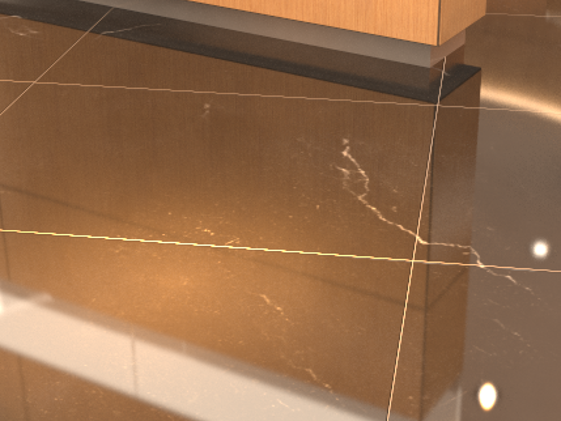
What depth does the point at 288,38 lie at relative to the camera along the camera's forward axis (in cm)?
422

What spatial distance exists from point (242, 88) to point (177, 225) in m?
0.96

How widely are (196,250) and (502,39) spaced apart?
1.86 m

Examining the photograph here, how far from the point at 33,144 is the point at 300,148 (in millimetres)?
778

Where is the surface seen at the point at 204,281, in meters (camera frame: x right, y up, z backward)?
(-0.17, -0.16, -2.70)

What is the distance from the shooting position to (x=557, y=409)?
2248 mm

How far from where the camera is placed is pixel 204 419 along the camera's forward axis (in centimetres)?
225

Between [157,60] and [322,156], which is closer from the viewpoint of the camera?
[322,156]

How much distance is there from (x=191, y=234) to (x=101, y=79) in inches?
45.8

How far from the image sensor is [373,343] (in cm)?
246

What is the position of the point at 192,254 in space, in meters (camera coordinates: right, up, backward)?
(-0.21, -0.10, -2.82)

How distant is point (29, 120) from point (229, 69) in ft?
2.40

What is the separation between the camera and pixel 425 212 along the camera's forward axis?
300cm

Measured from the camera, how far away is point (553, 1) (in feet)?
15.2

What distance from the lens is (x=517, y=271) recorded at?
107 inches

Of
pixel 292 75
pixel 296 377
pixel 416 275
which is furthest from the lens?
pixel 292 75

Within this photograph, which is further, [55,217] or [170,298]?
[55,217]

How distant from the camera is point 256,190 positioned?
3.13 meters

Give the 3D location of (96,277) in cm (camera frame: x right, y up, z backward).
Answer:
(-43, -16, -273)

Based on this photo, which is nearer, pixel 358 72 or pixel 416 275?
pixel 416 275

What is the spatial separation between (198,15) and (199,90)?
28.0 inches

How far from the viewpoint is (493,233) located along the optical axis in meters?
2.89

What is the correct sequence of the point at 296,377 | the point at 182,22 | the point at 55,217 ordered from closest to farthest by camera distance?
the point at 296,377 < the point at 55,217 < the point at 182,22
